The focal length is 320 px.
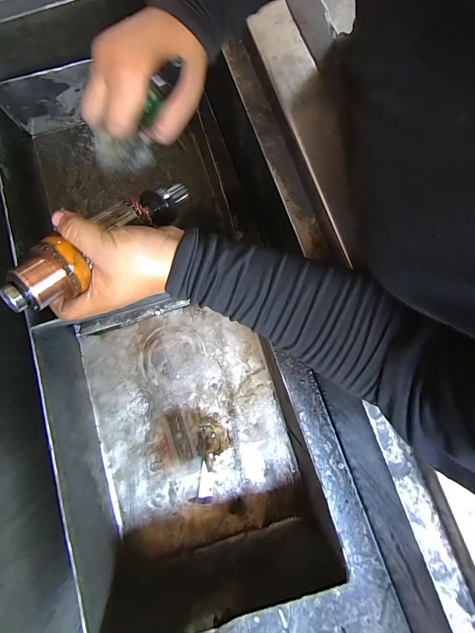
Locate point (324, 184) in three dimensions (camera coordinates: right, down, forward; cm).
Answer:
(8.2, -13.1, 29.8)

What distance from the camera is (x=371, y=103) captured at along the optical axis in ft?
0.561

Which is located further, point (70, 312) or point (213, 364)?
point (213, 364)

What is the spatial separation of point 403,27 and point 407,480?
0.357m

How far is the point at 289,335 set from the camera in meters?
0.248

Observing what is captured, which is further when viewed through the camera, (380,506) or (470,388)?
(380,506)

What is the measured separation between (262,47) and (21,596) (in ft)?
2.007

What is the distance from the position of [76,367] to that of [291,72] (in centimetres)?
46.4

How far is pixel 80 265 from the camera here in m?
0.232

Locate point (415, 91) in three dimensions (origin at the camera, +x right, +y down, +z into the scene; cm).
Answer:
(8.6, -11.1, 14.5)

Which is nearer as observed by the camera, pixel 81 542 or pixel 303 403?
pixel 81 542

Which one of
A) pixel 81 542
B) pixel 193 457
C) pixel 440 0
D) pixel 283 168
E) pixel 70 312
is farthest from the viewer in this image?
pixel 193 457

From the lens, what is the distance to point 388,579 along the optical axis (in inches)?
21.01

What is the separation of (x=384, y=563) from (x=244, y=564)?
0.207 metres

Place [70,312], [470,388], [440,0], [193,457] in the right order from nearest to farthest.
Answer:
[440,0] < [470,388] < [70,312] < [193,457]

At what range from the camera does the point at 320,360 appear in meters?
0.251

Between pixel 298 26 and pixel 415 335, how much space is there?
0.324 metres

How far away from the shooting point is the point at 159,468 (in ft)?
1.644

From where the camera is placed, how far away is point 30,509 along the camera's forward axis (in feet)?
1.325

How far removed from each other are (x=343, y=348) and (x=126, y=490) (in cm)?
40.4

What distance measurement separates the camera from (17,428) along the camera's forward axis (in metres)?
0.404

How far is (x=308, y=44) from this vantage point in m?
0.292

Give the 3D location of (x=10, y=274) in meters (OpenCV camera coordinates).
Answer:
(-0.164, -0.034, 0.217)
